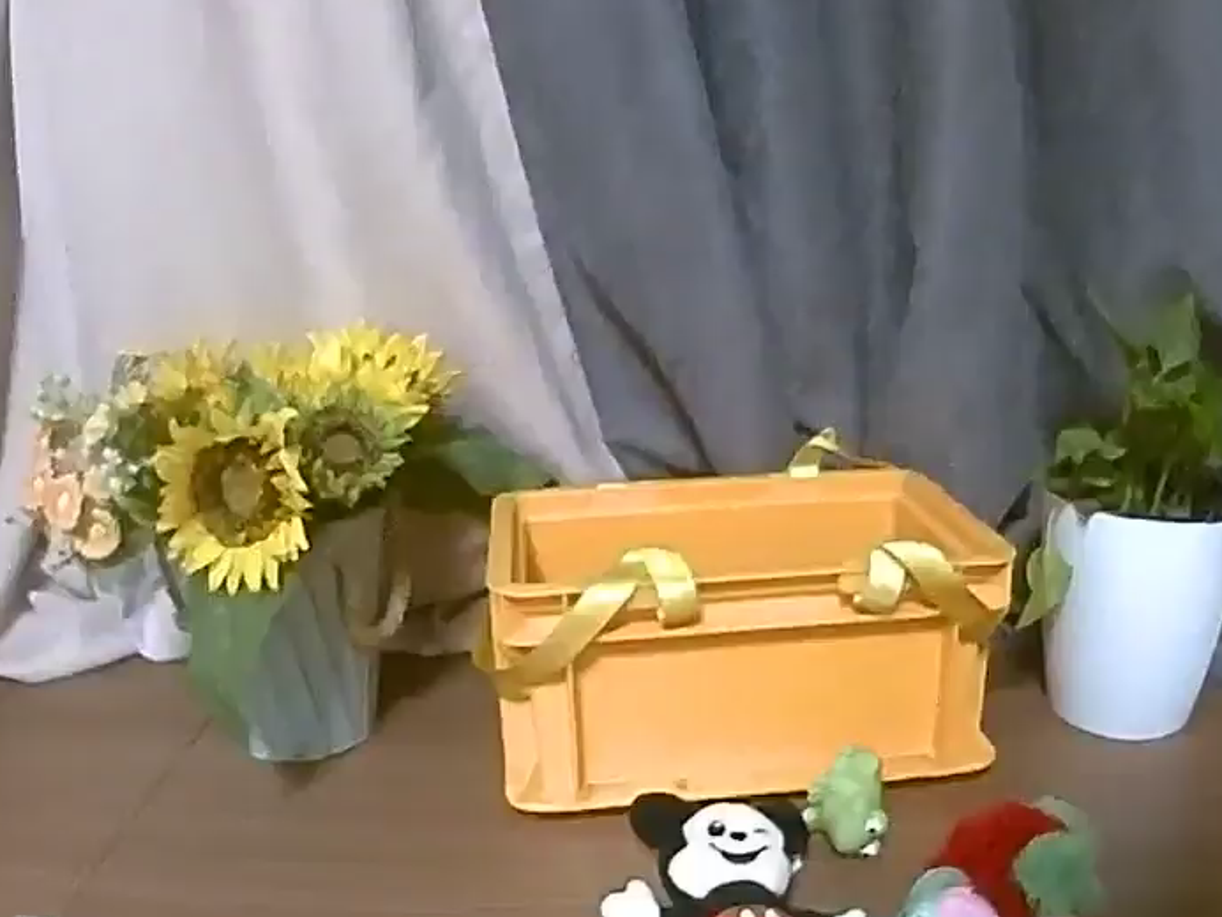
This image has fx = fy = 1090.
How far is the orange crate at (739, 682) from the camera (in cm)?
60.1
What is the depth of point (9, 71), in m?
0.674
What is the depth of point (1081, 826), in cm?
46.7
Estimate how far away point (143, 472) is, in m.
0.556
